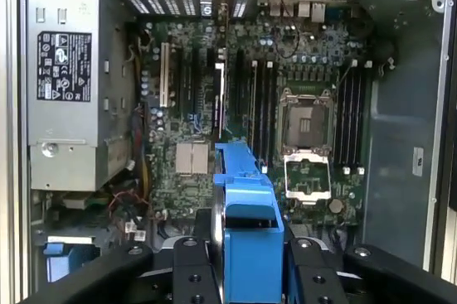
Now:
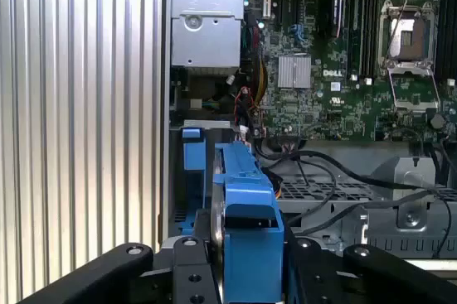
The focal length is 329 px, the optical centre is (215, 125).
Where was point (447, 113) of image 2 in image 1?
[346, 197]
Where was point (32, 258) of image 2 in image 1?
out of view
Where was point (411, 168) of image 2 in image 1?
hidden
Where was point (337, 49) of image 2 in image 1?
[237, 135]
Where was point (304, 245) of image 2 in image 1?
on the gripper
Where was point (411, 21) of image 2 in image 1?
[310, 109]
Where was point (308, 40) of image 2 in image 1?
[208, 126]
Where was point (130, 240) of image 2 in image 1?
out of view
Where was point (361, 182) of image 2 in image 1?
hidden
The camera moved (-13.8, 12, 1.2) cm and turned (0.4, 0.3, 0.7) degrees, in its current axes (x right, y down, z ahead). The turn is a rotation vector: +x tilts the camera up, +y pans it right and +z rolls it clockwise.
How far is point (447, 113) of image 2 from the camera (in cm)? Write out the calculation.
In image 1: (346, 197)
Lens distortion: small
Corrected for the turn = (346, 197) rotated by (-0.4, -0.3, -0.7) degrees = (345, 198)
Shift in x = 345 - 447 = -102 px
Pixels from centre = 345 - 215 = 130 px
Depth = (focal length · move right - pixels from centre · move ahead) / shift = (329 · (-13.8) - 130 · 1.2) / (-102) = (-4540.2 - 156) / (-102) = -4696.2 / (-102) = 46.0 cm
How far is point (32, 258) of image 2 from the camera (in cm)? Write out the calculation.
In image 1: out of view, so can't triangulate
Depth by eye ≈ 47.5 cm
